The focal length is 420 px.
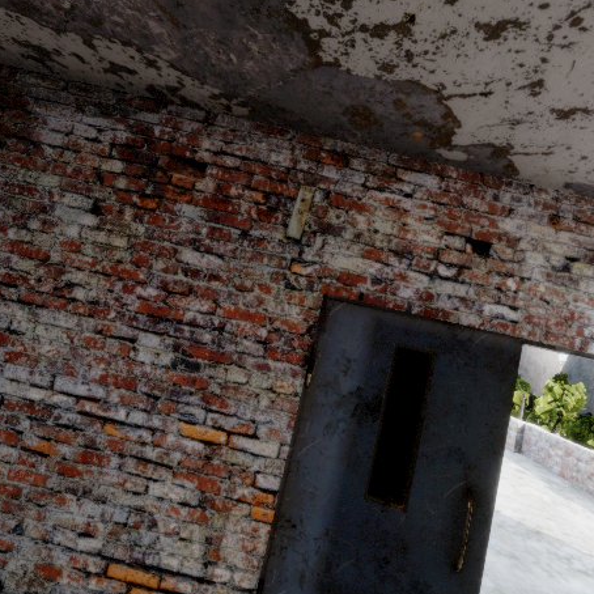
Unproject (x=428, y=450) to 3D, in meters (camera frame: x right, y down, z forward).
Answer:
(0.76, 0.88, 2.39)

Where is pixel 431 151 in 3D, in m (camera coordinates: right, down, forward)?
(0.84, -0.91, 2.54)

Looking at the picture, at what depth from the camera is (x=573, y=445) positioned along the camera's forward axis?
9.01 meters

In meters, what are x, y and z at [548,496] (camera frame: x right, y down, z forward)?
(4.60, 3.62, 7.42)

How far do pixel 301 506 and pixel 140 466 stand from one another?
99 centimetres

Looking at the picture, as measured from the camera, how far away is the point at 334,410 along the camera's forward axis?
2.52m

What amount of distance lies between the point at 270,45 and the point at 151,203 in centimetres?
126

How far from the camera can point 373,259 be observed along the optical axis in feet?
8.64

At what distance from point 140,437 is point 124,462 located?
0.17 metres

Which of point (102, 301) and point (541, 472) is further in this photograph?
point (541, 472)

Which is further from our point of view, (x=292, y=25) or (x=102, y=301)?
(x=102, y=301)

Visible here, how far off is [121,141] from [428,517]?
2.96m

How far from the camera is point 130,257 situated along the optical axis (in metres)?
2.70

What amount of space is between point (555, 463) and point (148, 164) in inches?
427

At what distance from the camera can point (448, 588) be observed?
7.49 ft

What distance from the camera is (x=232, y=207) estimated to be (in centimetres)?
270

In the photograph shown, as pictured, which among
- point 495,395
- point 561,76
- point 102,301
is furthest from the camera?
point 102,301

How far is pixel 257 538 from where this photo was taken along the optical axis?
8.29 feet

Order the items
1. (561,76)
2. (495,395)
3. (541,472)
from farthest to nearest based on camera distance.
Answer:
(541,472) > (495,395) > (561,76)

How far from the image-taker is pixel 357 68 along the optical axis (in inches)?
76.5

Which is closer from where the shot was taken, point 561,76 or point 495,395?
point 561,76

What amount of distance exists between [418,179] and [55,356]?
252 cm

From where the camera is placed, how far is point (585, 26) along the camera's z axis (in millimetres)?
1394
